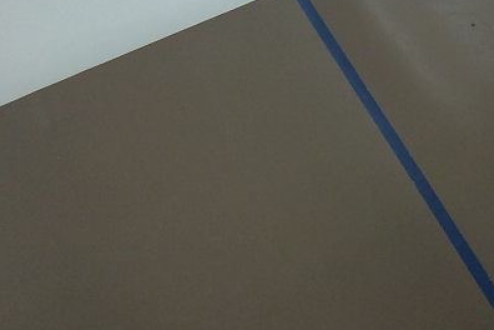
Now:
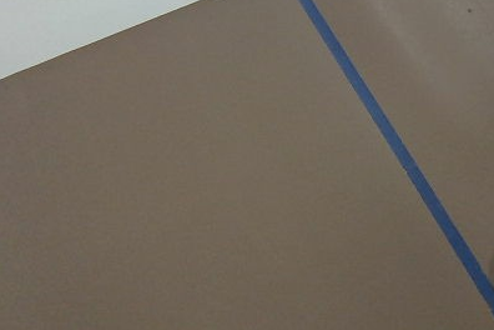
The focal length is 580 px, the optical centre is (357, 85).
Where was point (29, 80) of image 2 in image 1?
[48, 98]
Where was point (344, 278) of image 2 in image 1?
[356, 287]
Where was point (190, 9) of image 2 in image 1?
[202, 27]
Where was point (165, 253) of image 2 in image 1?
[182, 264]
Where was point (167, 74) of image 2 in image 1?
[182, 90]
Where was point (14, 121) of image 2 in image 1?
[35, 138]
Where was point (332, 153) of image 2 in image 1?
[342, 165]
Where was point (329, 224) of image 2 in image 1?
[341, 234]
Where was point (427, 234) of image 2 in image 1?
[435, 243]
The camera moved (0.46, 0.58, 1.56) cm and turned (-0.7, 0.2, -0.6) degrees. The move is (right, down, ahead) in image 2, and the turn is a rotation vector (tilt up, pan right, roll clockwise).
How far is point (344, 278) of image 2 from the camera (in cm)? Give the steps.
In image 1: (356, 287)
Lens distortion: small
Without the rotation = (356, 287) rotated by (0.7, -0.2, 0.6) degrees = (352, 279)
Disparity in x = 352 - 344 = 8 px, too small to triangulate
Depth by eye ≈ 39.0 cm
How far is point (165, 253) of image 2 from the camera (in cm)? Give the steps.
In image 1: (182, 264)
Lens distortion: small
Without the rotation = (182, 264) rotated by (0.7, -0.2, 0.6) degrees = (179, 255)
Disparity in x = 179 - 165 = 14 px
Pixels from centre = 179 - 357 = -178 px
Depth = (focal length * move right - pixels from centre * move ahead) / disparity = (580 * 0.46 - (-178) * 1.56) / 14 = (266.8 - (-277.68)) / 14 = 544.48 / 14 = 38.9 cm
